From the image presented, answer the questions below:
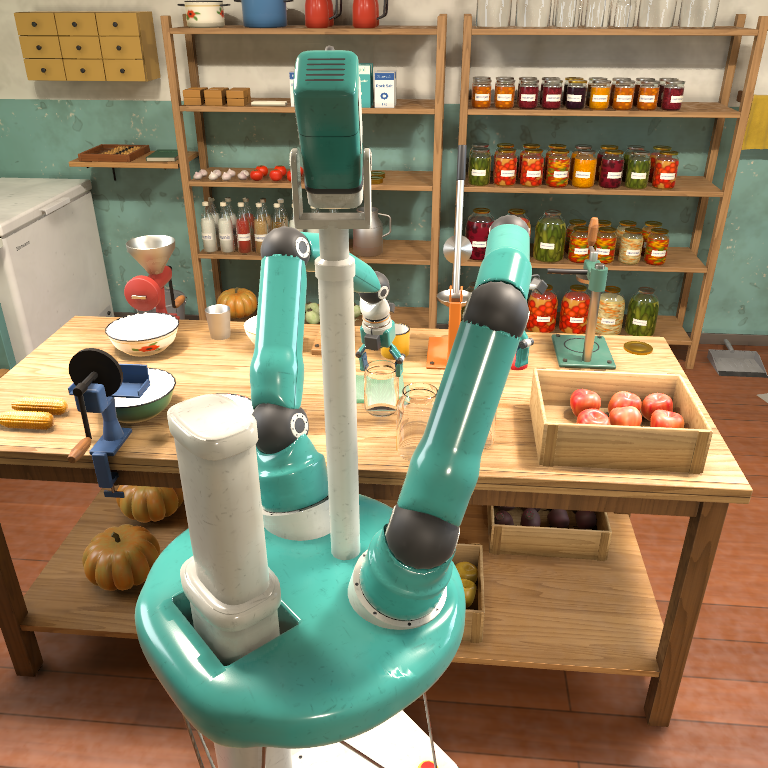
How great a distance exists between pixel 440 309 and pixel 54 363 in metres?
2.45

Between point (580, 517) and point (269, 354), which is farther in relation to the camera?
point (580, 517)

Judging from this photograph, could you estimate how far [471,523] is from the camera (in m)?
2.42

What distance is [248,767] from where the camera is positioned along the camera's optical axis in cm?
124.1

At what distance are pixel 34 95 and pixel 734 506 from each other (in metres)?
3.86

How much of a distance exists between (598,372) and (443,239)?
2299mm

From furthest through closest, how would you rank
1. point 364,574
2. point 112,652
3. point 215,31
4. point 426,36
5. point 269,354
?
point 426,36
point 215,31
point 112,652
point 269,354
point 364,574

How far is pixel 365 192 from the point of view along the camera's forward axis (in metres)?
0.99

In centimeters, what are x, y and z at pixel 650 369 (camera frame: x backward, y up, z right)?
(-208.4, 4.1, 75.4)

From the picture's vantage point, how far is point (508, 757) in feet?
6.24

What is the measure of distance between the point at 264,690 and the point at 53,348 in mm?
1527

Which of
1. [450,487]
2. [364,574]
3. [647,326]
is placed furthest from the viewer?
[647,326]

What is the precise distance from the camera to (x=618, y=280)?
4009mm

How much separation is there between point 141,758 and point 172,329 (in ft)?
3.89

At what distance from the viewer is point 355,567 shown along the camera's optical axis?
1192 millimetres

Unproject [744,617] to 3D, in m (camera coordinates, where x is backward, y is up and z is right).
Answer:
(-2.325, -0.736, 1.137)

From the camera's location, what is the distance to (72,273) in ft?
12.63

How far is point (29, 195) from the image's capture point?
3.67 metres

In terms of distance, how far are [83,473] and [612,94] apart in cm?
285.9

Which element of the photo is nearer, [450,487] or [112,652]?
[450,487]

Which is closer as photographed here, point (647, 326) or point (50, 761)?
point (50, 761)

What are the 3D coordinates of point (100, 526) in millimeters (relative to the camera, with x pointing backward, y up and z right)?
(-2414, -467, -928)

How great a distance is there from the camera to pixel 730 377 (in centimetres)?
376.5
